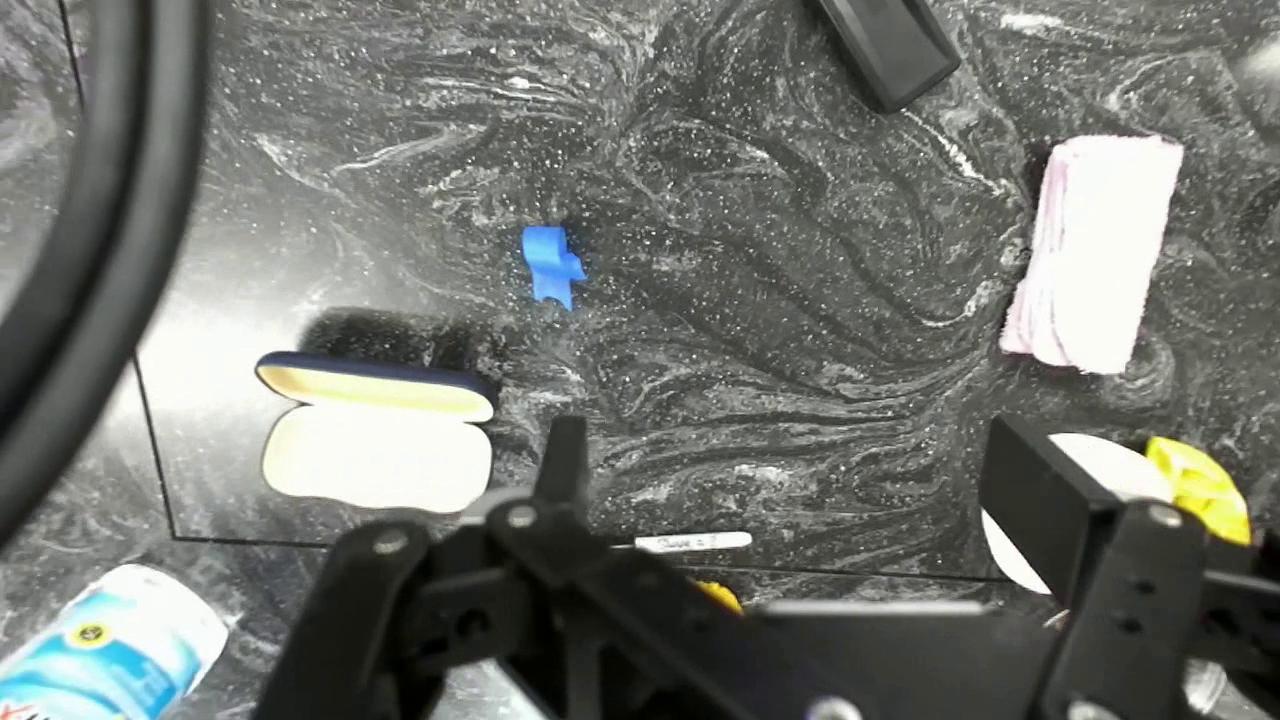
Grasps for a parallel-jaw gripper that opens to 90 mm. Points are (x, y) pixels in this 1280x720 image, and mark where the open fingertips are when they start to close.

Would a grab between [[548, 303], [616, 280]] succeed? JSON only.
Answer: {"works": false, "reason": "misses"}

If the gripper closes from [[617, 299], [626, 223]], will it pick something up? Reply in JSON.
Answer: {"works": false, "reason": "misses"}

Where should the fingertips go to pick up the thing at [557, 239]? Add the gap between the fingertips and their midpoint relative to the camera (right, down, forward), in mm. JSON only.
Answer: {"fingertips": [[516, 263], [587, 244]], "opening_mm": 49, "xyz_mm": [-61, -70, 477]}

